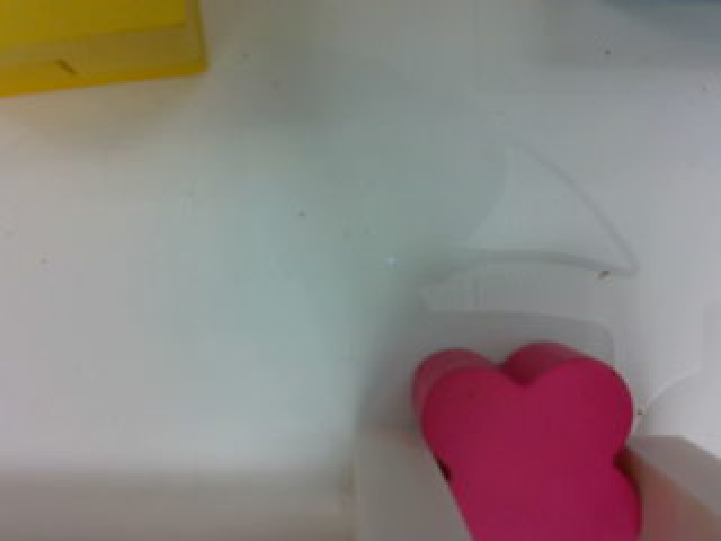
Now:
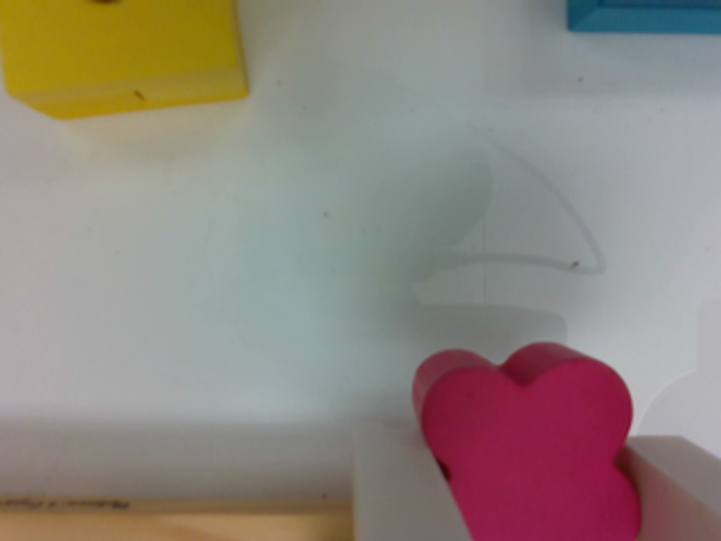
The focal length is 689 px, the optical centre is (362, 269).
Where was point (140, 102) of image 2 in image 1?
[69, 76]
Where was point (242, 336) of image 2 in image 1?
[204, 358]
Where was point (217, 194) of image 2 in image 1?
[170, 188]
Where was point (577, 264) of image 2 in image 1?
[598, 260]
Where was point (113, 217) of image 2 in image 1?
[44, 218]
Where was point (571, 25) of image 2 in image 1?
out of view
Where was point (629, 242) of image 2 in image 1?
[658, 234]
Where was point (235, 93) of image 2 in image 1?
[188, 64]
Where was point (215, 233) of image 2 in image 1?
[168, 234]
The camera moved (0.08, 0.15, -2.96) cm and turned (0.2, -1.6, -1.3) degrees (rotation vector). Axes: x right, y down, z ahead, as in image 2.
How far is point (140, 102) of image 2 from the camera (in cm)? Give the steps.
Match in image 1: (69, 76)
Lens distortion: small
Without the rotation = (69, 76) rotated by (-0.2, 1.6, 1.3) degrees = (96, 74)
Disparity in x = 96 - 140 = -44 px
Pixels from centre = 96 - 362 = -266 px
Depth = (focal length × move right - pixels from centre × move ahead) / disparity = (689 × 0.08 - (-266) × (-2.96)) / (-44) = (55.12 - 787.36) / (-44) = -732.24 / (-44) = 16.6 cm
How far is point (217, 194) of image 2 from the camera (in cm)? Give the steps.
Match in image 1: (170, 188)
Lens distortion: small
Without the rotation = (170, 188) rotated by (-0.2, 1.6, 1.3) degrees = (192, 187)
Disparity in x = 192 - 217 = -25 px
Pixels from centre = 192 - 362 = -170 px
Depth = (focal length × move right - pixels from centre × move ahead) / disparity = (689 × 0.08 - (-170) × (-2.96)) / (-25) = (55.12 - 503.2) / (-25) = -448.08 / (-25) = 17.9 cm
